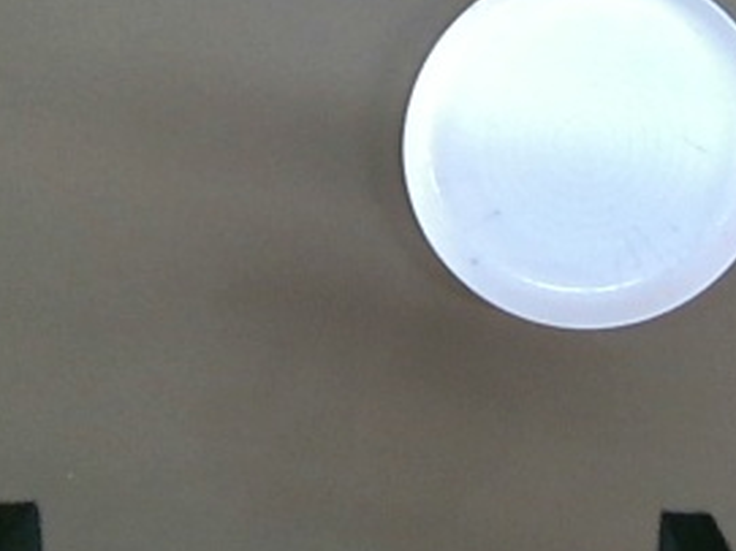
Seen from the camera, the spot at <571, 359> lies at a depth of 556 millimetres.
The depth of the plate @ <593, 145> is 518 millimetres.
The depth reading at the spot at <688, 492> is 571 millimetres.
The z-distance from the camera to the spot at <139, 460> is 593 millimetres.
